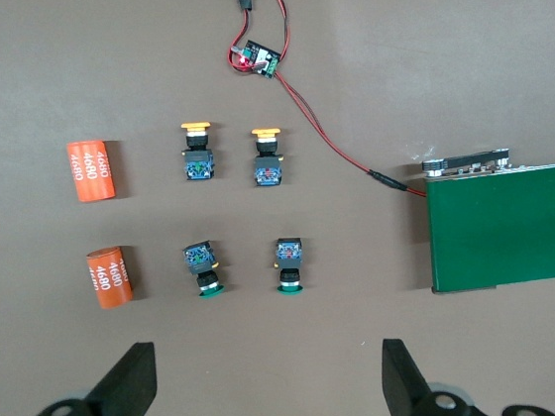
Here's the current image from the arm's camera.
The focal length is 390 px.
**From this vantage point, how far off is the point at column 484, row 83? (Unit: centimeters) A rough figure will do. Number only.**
51

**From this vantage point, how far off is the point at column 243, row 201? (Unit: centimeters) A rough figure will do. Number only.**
56

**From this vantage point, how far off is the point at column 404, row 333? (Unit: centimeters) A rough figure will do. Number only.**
59

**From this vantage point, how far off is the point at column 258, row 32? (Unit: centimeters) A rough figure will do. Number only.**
52

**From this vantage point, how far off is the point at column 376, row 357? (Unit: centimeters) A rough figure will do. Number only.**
60

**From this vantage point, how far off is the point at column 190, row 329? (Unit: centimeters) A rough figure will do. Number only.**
60

